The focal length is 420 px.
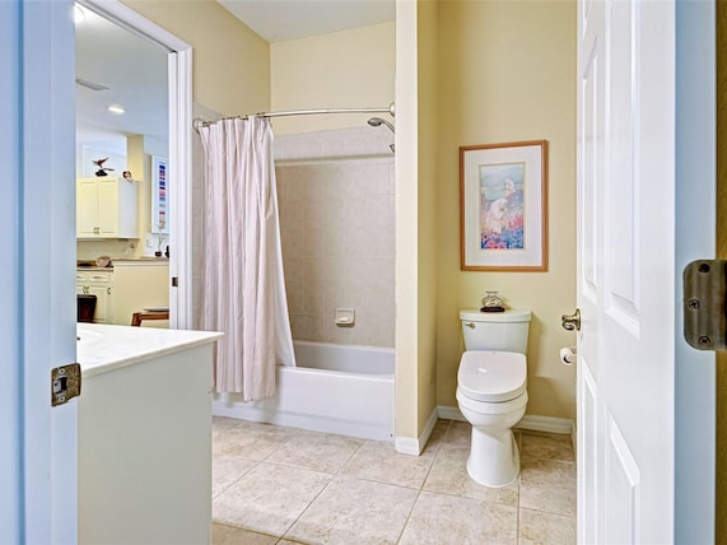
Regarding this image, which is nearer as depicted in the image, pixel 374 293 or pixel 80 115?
pixel 374 293

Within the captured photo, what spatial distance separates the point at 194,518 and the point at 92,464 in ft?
1.54

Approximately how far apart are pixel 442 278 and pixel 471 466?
3.73 feet

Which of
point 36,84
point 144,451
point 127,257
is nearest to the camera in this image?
point 36,84

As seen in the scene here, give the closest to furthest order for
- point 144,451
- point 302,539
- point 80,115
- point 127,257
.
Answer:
point 144,451 < point 302,539 < point 80,115 < point 127,257

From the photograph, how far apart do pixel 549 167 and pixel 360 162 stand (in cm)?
131

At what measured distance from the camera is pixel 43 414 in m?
0.62

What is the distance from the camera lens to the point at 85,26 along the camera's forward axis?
2857 millimetres

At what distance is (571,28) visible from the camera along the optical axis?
7.73ft

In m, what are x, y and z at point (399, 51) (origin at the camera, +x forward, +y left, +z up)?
(2.14, -0.19, 1.14)

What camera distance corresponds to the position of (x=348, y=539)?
1.54 meters

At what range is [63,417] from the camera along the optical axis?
660 millimetres

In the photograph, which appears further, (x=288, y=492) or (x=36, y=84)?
(x=288, y=492)

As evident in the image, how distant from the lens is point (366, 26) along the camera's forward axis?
3004 millimetres

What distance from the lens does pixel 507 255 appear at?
2527 millimetres

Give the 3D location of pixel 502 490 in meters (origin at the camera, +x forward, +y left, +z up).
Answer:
(1.82, -0.62, -0.97)

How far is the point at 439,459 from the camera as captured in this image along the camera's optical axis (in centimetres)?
213

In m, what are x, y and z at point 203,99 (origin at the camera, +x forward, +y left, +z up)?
(2.69, 1.02, 1.10)

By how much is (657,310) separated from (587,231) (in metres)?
0.59

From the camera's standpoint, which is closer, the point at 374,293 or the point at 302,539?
the point at 302,539

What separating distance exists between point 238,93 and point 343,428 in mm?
2376

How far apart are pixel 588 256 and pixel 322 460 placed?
67.3 inches

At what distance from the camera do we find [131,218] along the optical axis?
5.56m
